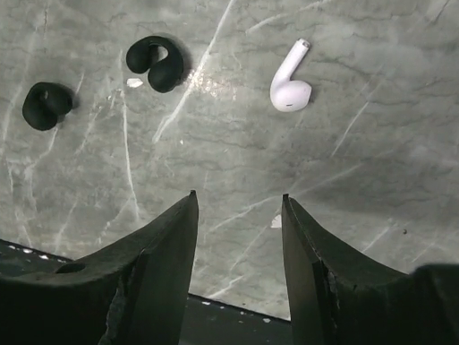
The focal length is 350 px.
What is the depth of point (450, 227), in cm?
17.9
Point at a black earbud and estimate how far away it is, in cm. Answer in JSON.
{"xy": [165, 72], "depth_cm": 16.0}
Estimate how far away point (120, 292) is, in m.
0.066
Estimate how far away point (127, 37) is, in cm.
16.9
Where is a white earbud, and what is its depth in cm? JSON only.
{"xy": [289, 95], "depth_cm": 15.5}
